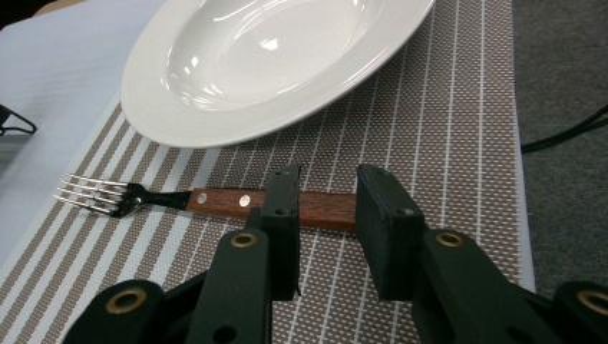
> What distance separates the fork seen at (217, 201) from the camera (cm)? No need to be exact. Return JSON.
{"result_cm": 16}
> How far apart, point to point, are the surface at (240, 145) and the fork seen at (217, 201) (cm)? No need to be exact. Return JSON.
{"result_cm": 4}
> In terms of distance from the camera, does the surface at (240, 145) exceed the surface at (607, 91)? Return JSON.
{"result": false}
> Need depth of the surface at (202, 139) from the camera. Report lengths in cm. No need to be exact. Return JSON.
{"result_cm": 15}
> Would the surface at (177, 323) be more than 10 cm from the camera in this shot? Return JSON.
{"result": false}
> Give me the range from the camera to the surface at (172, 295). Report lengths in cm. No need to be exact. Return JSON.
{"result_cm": 7}
